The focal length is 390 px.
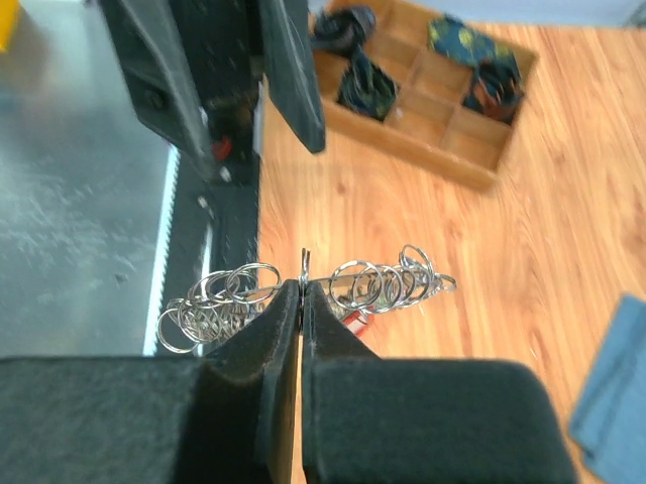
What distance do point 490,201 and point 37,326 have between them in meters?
0.619

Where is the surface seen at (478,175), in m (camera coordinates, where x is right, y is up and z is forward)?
(0.222, 0.089, 0.546)

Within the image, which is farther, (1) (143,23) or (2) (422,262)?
(2) (422,262)

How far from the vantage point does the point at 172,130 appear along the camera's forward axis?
0.172 metres

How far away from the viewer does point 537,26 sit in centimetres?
71.5

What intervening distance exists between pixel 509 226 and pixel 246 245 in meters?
0.371

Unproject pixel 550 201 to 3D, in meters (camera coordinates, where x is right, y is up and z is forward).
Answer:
(0.343, 0.057, 0.580)

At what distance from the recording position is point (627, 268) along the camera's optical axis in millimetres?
549

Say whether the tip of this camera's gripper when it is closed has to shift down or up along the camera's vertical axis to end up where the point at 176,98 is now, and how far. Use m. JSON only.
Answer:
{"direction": "up", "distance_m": 0.070}

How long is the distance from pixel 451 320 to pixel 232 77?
41.9 centimetres

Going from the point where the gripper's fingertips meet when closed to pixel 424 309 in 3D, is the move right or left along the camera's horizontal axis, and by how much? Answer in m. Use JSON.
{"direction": "right", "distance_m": 0.142}

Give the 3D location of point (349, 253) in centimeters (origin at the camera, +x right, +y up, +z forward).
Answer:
(4.0, -1.9, 52.9)

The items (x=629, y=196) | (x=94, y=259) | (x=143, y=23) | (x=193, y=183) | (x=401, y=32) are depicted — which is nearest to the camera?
(x=143, y=23)

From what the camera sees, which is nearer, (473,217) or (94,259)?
(94,259)

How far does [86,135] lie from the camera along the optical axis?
565mm

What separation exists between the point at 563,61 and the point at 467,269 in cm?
45.2

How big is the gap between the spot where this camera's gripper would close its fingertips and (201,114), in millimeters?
74

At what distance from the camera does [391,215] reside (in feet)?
1.818

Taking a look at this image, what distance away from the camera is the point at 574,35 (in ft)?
2.336

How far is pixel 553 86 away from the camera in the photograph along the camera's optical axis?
66.4cm

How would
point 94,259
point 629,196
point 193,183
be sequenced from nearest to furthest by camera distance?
point 94,259 < point 193,183 < point 629,196

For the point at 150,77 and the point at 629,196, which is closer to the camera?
the point at 150,77

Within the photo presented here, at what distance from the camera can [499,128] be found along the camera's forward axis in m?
0.569

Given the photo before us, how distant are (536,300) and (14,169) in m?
0.735

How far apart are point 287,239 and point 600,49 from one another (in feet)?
2.204

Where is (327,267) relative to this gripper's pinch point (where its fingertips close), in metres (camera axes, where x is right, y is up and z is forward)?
(0.016, -0.018, 0.371)

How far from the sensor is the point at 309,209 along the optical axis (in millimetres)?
549
